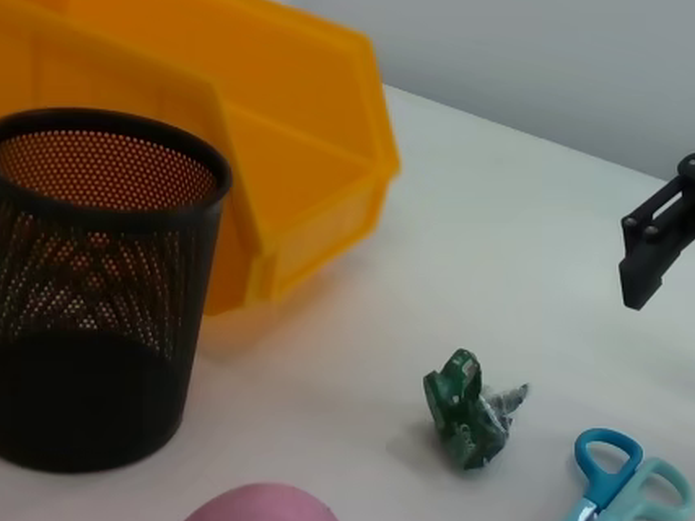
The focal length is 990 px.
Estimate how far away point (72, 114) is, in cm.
36.0
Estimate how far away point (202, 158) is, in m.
0.365
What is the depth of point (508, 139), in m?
0.800
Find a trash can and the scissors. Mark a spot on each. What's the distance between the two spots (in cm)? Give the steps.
Trash can: pixel (74, 285), depth ≈ 31.3 cm
Scissors: pixel (612, 502), depth ≈ 39.4 cm
Gap across the image ≈ 20.6 cm
Depth gap = 39.4 - 31.3 = 8.1 cm
Straight-line distance = sqrt(gap across the image^2 + depth gap^2) = sqrt(20.6^2 + 8.1^2) = 22.1 cm
